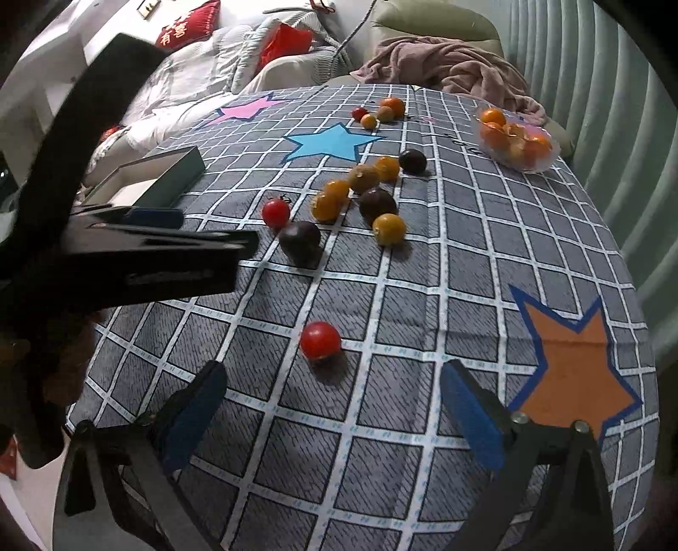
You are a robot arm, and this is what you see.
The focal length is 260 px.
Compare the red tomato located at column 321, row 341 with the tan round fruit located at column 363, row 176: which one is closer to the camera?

the red tomato

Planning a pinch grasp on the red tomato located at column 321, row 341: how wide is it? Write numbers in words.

two centimetres

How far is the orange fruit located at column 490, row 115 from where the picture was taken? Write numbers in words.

twenty-three centimetres

